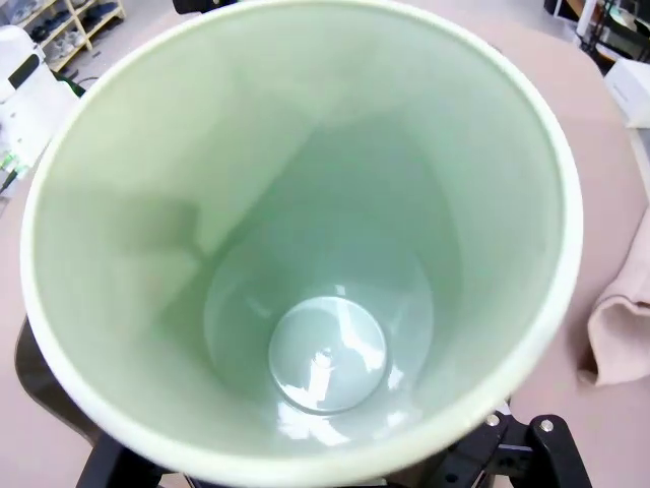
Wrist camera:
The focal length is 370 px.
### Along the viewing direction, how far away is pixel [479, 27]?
Approximately 13.2 inches.

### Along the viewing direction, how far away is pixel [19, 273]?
Approximately 8.9 inches.

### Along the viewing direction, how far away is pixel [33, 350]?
Approximately 7.0 inches.

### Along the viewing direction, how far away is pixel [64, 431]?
Approximately 6.7 inches.

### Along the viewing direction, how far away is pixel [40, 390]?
Approximately 6.5 inches.

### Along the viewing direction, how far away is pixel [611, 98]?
Approximately 11.1 inches.

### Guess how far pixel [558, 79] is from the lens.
About 11.5 inches from the camera.

